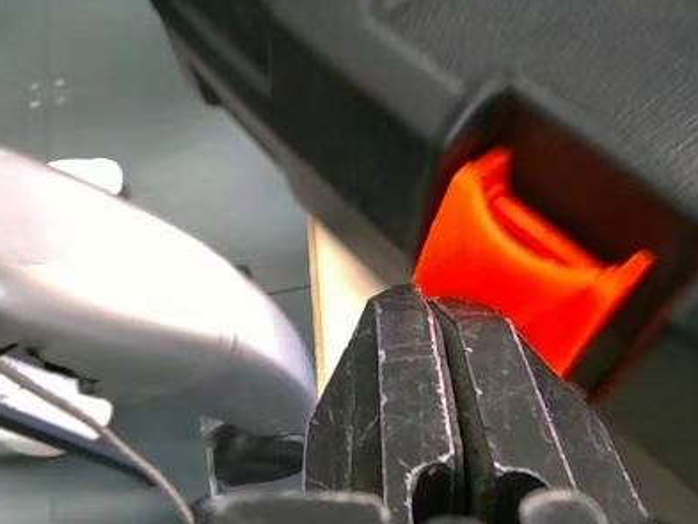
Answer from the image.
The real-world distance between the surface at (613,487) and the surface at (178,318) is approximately 36.1 centimetres.
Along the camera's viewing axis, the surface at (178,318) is 40.2 centimetres out.
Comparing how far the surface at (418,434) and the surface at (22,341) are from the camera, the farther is the surface at (22,341).
